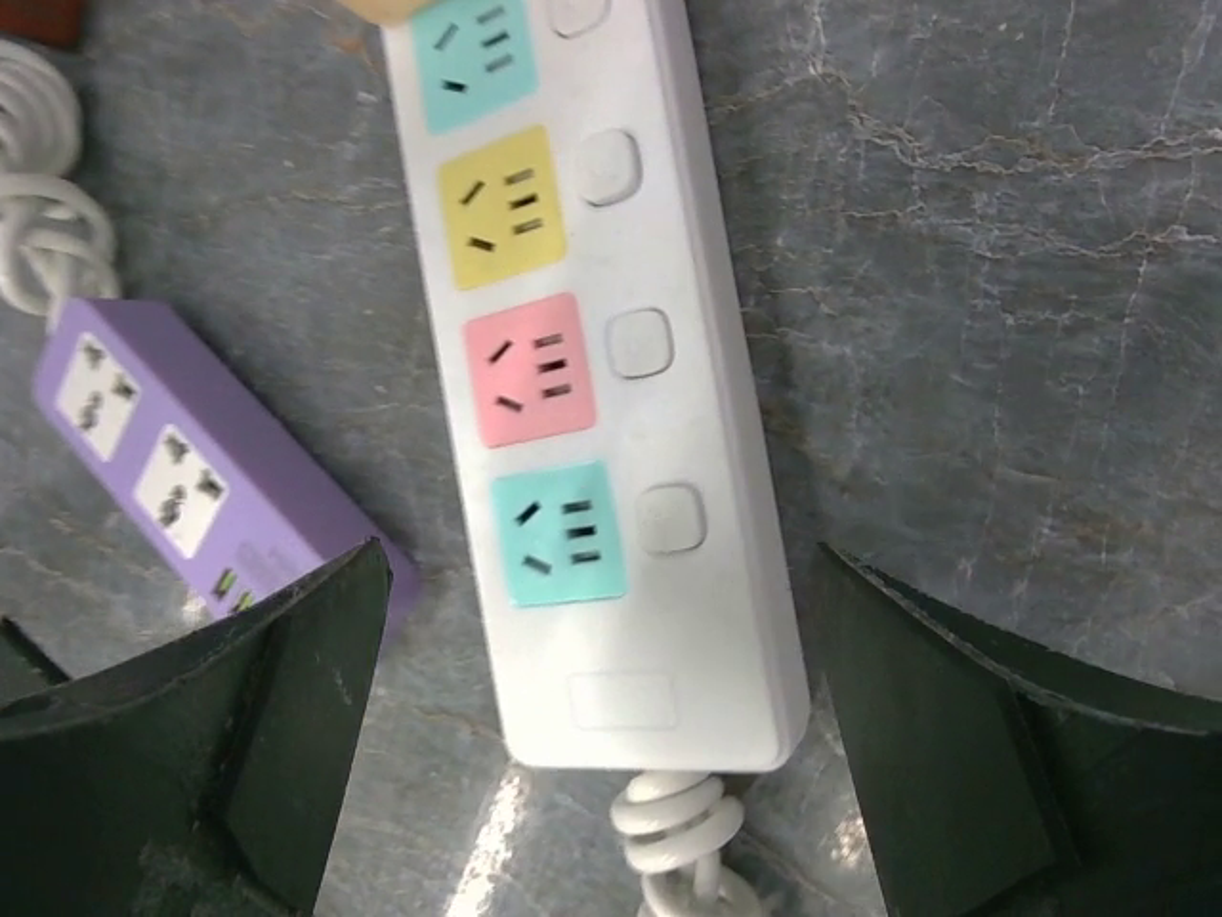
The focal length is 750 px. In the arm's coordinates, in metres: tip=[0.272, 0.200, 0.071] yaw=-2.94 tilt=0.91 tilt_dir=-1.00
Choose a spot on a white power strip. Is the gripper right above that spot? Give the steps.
White power strip: at (608, 434)
Where the gripper would land: (653, 543)
Offset right in the image ≈ -0.012 m
Offset up in the image ≈ 0.026 m
Image right, in the arm's axes = (cos(yaw), sin(yaw)) = (cos(-2.94), sin(-2.94)) = (-0.980, -0.200)
Image up, in the arm's axes = (-sin(yaw), cos(yaw)) = (0.200, -0.980)
Move = offset right × image right + offset up × image up = -0.012 × (-0.980, -0.200) + 0.026 × (0.200, -0.980) = (0.017, -0.023) m
Target = tip + move = (0.272, 0.200) + (0.017, -0.023) = (0.289, 0.177) m
Distance to move = √(0.017² + (-0.023)²) = 0.029 m
Lined up (within 0.02 m)? 0.029 ≥ 0.02, so no
